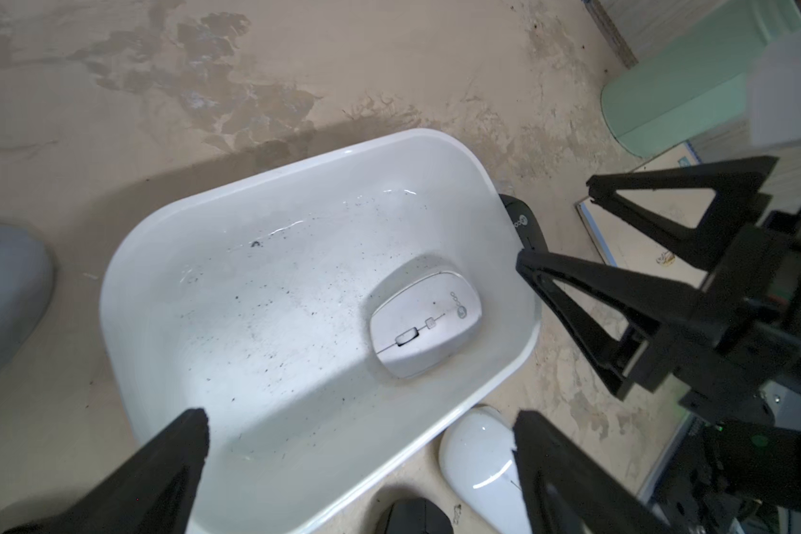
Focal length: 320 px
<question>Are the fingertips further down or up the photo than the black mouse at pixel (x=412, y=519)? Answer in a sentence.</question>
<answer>In the photo, the fingertips appear further up.</answer>
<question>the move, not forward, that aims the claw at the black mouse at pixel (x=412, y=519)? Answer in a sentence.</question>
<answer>Move the gripper 33mm to the right and 162mm down.</answer>
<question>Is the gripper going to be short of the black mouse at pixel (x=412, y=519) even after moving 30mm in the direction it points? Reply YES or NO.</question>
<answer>YES</answer>
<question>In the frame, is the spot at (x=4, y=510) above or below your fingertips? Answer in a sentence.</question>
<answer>The spot at (x=4, y=510) appears below the fingertips in the frame.</answer>
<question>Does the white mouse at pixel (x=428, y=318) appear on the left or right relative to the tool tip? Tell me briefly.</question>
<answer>The white mouse at pixel (x=428, y=318)? right.</answer>
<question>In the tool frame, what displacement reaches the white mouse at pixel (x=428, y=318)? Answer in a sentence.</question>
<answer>The fingertips will meet the white mouse at pixel (x=428, y=318) after a gripper-frame move of 46mm to the right, 59mm down and 119mm forward.</answer>
